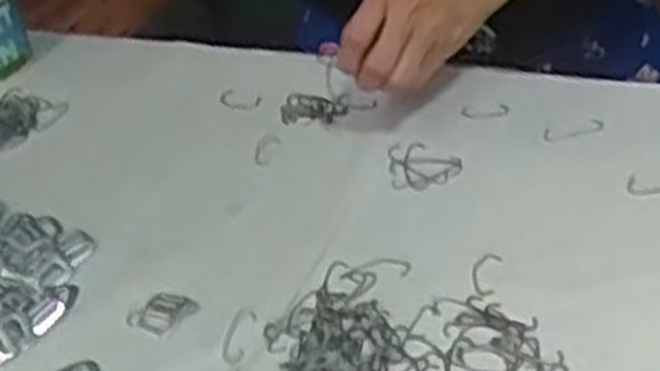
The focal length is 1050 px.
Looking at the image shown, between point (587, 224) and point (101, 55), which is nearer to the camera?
point (587, 224)

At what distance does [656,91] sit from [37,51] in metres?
0.509

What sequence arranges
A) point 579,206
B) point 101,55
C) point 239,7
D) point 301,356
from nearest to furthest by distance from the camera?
point 301,356 → point 579,206 → point 101,55 → point 239,7

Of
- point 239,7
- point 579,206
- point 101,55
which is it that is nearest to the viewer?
point 579,206

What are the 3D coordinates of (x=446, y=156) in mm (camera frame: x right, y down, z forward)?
(79, -20, 706)

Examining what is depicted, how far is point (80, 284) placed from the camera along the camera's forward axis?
0.676 meters

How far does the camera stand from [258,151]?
753 mm

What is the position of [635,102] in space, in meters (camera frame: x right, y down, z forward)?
(0.211, -0.057, 0.705)

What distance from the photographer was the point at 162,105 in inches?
31.77

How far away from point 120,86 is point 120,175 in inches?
4.34

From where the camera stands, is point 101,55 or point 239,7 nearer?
point 101,55

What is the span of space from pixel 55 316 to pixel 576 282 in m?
0.310

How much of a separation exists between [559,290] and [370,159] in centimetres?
18.5

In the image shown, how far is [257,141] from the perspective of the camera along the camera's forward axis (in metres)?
0.758

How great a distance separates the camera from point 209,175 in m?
0.742

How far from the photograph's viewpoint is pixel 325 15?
3.166 feet

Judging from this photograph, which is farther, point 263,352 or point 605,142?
point 605,142

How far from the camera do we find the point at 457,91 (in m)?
0.759

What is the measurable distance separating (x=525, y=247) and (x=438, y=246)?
5.3 centimetres

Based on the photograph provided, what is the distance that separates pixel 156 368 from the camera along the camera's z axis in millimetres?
605

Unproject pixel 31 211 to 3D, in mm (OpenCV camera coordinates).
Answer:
(-204, 17, 747)

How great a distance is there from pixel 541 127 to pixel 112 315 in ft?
0.989

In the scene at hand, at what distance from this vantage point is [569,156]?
26.89 inches
